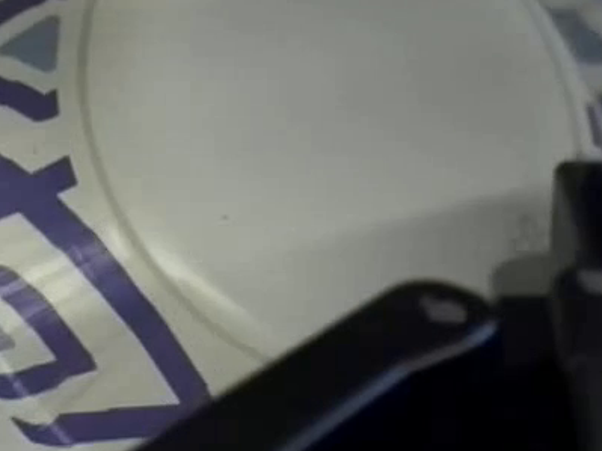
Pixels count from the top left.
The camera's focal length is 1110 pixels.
The bowl at pixel (331, 73) is at a depth of 195 mm.
The distance from the camera to the spot at (343, 293) is 218 mm.
In this photo, of the spot at (5, 445) and the spot at (530, 186), the one closer to the camera is the spot at (530, 186).
Comparing the spot at (453, 9) with the spot at (263, 325), the nearer to the camera is the spot at (453, 9).
Measured in 3D, the distance from the bowl at pixel (331, 73) to the spot at (453, 9) is 29 mm.
Looking through the camera, the spot at (288, 337) is about 224 mm away.
The camera sees the spot at (18, 217) at a depth of 215 mm.
